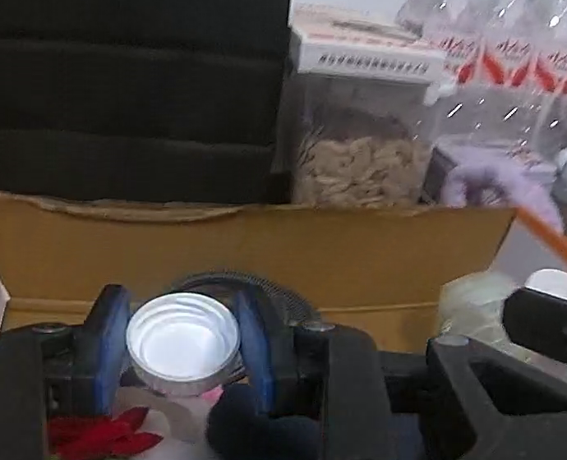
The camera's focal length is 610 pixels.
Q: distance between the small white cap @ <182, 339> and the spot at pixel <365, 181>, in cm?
It's about 32.2 centimetres.

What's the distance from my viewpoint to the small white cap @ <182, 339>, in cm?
Maybe 13.4 centimetres.

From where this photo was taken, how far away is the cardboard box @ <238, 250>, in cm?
32.6 centimetres or so.

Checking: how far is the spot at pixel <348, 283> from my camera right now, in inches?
The spot at pixel <348, 283> sits about 14.0 inches away.

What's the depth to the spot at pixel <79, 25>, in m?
I'd say 0.366 metres.

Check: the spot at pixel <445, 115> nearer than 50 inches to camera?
yep

